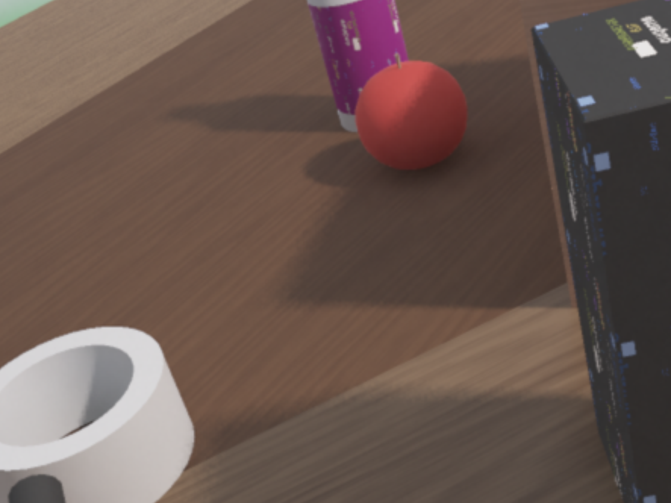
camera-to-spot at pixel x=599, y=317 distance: 36 centimetres
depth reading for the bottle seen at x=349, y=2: 74 centimetres
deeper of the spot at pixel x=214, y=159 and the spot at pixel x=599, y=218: The spot at pixel x=214, y=159
